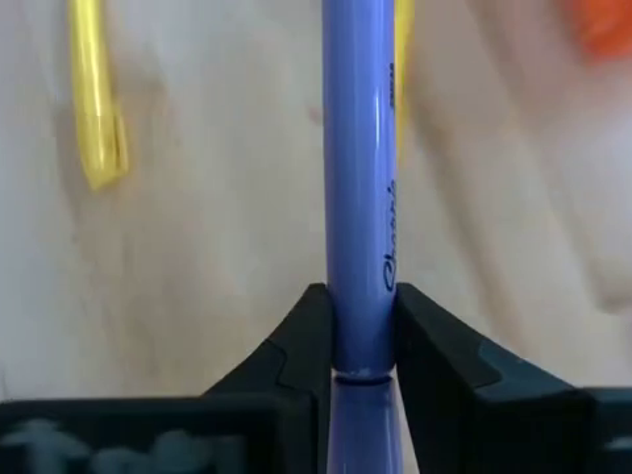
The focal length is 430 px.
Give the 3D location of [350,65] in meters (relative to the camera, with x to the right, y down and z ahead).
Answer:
(0.008, -0.037, 0.091)

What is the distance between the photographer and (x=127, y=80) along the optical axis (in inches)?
6.81

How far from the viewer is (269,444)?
0.034m

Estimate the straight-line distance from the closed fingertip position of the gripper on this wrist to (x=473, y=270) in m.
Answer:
0.079

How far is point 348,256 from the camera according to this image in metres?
0.092

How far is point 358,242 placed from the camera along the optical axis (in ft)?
0.301

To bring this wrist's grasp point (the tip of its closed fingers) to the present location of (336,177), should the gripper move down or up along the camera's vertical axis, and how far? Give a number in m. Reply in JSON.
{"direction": "up", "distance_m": 0.031}

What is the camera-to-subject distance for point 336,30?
9.2 cm

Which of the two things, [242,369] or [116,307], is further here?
[116,307]

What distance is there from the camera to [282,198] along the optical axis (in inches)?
6.75

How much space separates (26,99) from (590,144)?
0.229 m

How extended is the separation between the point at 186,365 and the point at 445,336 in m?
0.119

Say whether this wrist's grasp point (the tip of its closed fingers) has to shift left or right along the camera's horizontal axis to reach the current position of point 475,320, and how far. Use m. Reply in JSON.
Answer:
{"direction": "right", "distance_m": 0.050}

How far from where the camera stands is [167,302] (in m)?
0.167

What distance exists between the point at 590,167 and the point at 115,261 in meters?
0.195

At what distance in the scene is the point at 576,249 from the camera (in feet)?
0.563

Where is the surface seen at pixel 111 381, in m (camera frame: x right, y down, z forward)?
(-0.077, 0.054, 0.163)

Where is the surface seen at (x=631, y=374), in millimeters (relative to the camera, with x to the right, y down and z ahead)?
(127, 55, 167)

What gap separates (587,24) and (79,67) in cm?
20.5

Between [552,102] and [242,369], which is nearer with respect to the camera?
[242,369]

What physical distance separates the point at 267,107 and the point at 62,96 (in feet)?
0.268

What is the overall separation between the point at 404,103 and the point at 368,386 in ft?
0.410

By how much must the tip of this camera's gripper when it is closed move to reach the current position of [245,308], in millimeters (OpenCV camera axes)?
(-41, 10, 58)

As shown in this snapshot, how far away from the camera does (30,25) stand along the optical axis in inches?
6.88
